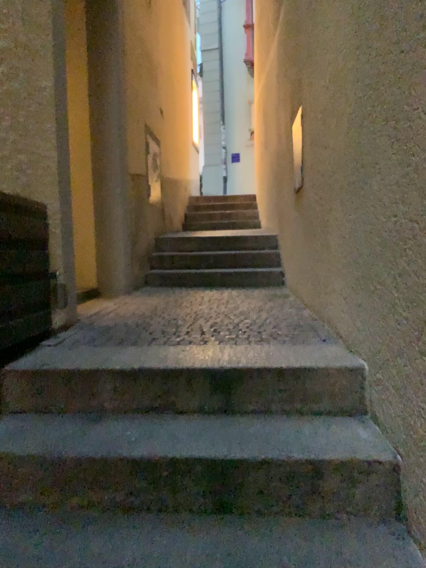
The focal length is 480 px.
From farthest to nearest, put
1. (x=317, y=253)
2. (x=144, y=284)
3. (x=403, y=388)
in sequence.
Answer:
(x=144, y=284), (x=317, y=253), (x=403, y=388)

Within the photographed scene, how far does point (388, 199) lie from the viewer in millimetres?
1396

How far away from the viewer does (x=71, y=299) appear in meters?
2.41

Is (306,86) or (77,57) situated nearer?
(306,86)

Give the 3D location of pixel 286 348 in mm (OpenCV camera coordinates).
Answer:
(307, 292, 1970)

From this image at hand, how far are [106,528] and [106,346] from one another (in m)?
0.86

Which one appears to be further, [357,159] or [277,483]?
[357,159]

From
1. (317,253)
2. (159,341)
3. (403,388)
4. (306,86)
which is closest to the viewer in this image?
(403,388)

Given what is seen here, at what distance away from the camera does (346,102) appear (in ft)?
6.13

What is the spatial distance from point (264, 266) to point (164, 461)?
3.56 meters

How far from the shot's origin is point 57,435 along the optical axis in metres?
1.55

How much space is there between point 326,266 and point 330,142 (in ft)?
1.97

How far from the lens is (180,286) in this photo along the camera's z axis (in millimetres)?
4520

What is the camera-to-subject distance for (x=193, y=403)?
1.67 metres

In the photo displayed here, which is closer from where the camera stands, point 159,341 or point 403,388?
point 403,388

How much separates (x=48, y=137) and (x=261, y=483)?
1.82 metres

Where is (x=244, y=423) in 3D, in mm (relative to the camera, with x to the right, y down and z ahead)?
(107, 491, 1599)

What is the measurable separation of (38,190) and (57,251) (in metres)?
0.34

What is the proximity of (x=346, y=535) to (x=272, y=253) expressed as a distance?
3.78 m

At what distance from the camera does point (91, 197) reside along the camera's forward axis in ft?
13.3

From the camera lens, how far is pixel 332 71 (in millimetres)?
2078

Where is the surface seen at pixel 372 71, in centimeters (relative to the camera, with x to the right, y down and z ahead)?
(52, -66, 153)

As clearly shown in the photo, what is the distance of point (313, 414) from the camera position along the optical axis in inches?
63.8
